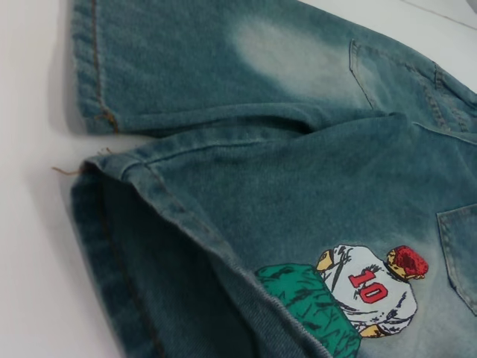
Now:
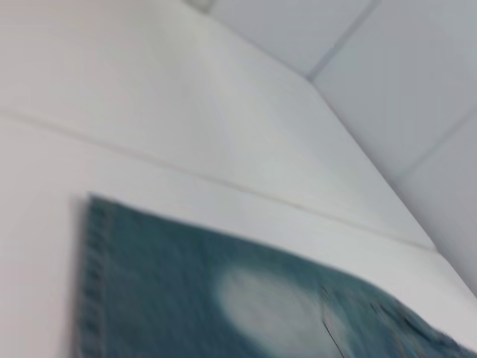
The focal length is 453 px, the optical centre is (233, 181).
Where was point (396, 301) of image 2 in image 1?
[434, 62]
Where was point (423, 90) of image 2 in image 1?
out of view
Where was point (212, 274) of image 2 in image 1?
[227, 20]
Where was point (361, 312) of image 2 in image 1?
[393, 68]
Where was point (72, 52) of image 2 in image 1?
out of view
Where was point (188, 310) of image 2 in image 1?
[202, 47]
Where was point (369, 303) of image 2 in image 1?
[403, 61]
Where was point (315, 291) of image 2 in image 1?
[343, 45]
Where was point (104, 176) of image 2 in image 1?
out of view
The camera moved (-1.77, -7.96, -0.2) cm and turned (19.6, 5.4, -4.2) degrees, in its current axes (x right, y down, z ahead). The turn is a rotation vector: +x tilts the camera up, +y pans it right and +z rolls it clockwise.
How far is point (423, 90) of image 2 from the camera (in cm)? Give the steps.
In image 1: out of view, so can't triangulate
Estimated depth ≈ 102.8 cm
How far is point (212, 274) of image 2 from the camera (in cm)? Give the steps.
In image 1: (227, 20)
Lens distortion: small
With the camera's turn undone = (227, 20) rotated by (-19.6, -5.4, 4.2) degrees = (191, 179)
Shift in y = 179 - 274 = -95 px
Pixels from centre = 179 - 181 = -2 px
Depth = (focal length * move down - pixels from centre * move ahead) / shift = (453 * (-7.96) - (-2) * (-0.2)) / (-95) = (-3605.88 - 0.4) / (-95) = -3606.28 / (-95) = 38.0 cm
